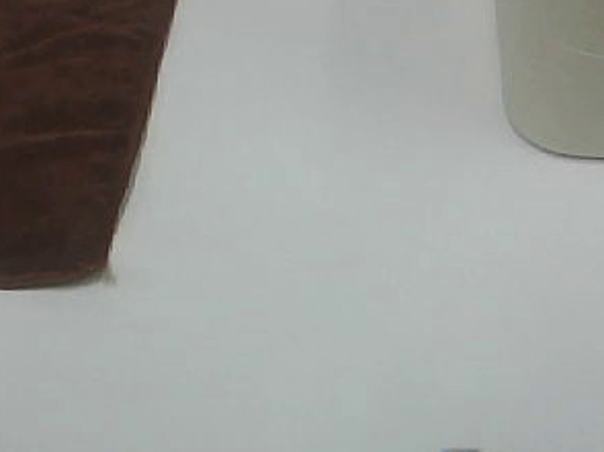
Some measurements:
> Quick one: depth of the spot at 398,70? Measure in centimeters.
Approximately 51.3 centimeters.
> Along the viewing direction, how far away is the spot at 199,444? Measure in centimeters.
Approximately 38.3 centimeters.
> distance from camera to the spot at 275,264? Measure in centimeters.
Approximately 43.6 centimeters.
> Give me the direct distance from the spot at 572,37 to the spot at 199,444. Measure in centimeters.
Approximately 21.5 centimeters.
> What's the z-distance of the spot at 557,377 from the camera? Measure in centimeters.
Approximately 40.9 centimeters.
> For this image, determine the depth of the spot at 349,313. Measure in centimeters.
Approximately 42.4 centimeters.
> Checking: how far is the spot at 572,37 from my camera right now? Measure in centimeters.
Approximately 41.8 centimeters.
